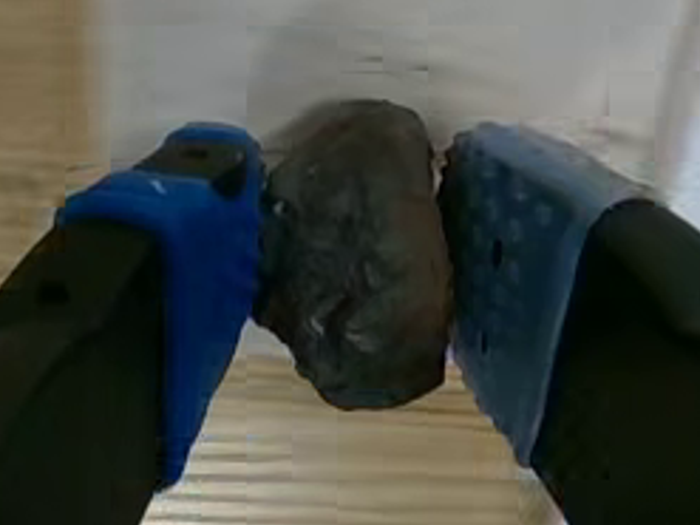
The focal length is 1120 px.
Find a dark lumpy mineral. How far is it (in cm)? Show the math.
Position in the image: (355, 288)
Edge pixels: (352, 103), (352, 407)
Span in pixels = 407 − 103 = 304 px
True span ≈ 3.6 cm
Depth = focal length × true span / span in pixels = 1120 × 3.6 / 304 = 13.3 cm
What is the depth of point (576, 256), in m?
0.11
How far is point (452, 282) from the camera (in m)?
0.14
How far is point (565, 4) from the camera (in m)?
0.11
